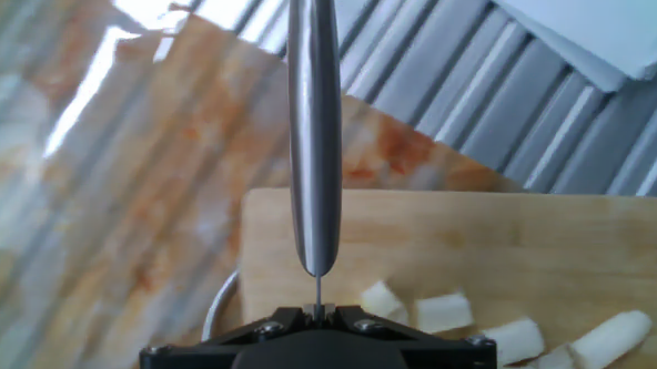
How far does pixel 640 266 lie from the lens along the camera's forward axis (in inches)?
14.86

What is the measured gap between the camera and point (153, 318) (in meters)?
0.393

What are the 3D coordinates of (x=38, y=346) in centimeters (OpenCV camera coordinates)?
(-22.5, 12.5, 39.2)

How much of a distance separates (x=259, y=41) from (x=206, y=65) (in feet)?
0.151

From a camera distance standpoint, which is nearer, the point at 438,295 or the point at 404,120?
the point at 438,295

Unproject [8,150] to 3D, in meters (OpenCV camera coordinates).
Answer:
(-0.252, -0.027, 0.396)

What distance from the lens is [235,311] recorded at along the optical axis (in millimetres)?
392

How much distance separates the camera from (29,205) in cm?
39.5

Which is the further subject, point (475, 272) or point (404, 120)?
point (404, 120)

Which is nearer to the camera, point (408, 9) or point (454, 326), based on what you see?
point (454, 326)

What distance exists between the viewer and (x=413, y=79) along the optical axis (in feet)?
1.318

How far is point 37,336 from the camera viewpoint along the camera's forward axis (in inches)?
15.44

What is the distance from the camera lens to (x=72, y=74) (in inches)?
15.67

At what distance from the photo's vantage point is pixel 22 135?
15.62 inches

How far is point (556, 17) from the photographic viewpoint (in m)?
0.392

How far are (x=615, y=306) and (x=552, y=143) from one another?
0.131 m

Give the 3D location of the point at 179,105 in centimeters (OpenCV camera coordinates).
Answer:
(-11.9, -6.3, 39.8)

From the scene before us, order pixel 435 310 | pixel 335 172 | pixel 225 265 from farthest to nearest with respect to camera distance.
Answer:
1. pixel 225 265
2. pixel 435 310
3. pixel 335 172

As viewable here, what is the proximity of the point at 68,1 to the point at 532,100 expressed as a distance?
378 mm

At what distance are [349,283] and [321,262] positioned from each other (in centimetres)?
22.5

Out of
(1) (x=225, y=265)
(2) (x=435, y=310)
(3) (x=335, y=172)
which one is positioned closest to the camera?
(3) (x=335, y=172)

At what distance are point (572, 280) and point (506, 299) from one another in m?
0.051

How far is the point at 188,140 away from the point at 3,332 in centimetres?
20.6
